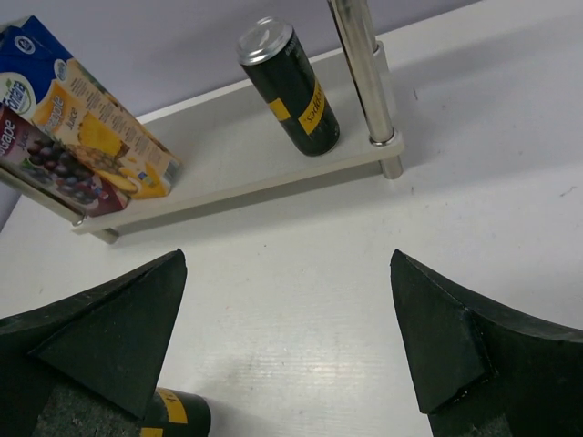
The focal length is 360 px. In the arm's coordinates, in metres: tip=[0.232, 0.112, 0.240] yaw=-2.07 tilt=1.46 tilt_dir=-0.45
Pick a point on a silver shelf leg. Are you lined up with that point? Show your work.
Silver shelf leg: pixel (364, 73)
Spot straight below the gripper: (396, 363)
Offset right in the image ≈ 0.031 m (measured parallel to the ground, though from here the point appears left of the landing spot)
Offset up in the image ≈ 0.214 m
Image right, in the arm's axes = (cos(yaw), sin(yaw)) = (cos(-2.07), sin(-2.07)) = (-0.479, -0.878)
Image up, in the arm's axes = (-sin(yaw), cos(yaw)) = (0.878, -0.479)
Move = offset right × image right + offset up × image up = 0.031 × (-0.479, -0.878) + 0.214 × (0.878, -0.479) = (0.173, -0.130) m
Goal = tip + move = (0.232, 0.112) + (0.173, -0.130) = (0.405, -0.018) m
Distance to move = √(0.173² + (-0.130)²) = 0.216 m
Lined up (within 0.02 m)? 0.216 ≥ 0.02, so no
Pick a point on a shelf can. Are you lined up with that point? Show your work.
Shelf can: pixel (291, 91)
Spot straight below the gripper: (396, 363)
Offset right in the image ≈ -0.036 m
Offset up in the image ≈ 0.213 m
Image right, in the arm's axes = (cos(yaw), sin(yaw)) = (cos(-2.07), sin(-2.07)) = (-0.479, -0.878)
Image up, in the arm's axes = (-sin(yaw), cos(yaw)) = (0.878, -0.479)
Move = offset right × image right + offset up × image up = -0.036 × (-0.479, -0.878) + 0.213 × (0.878, -0.479) = (0.204, -0.070) m
Goal = tip + move = (0.232, 0.112) + (0.204, -0.070) = (0.436, 0.042) m
Distance to move = √(0.204² + (-0.070)²) = 0.216 m
Lined up (within 0.02 m)? 0.216 ≥ 0.02, so no
